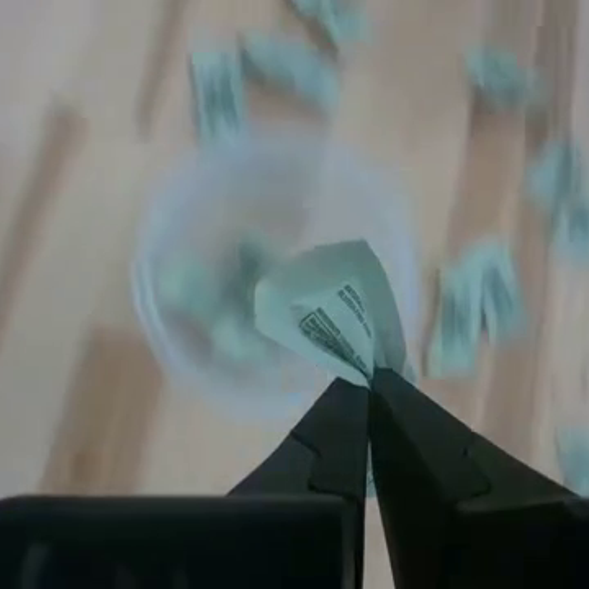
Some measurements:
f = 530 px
What's your best estimate of how long the pale green packet at [283, 59] is in centimeters?
5.9 cm
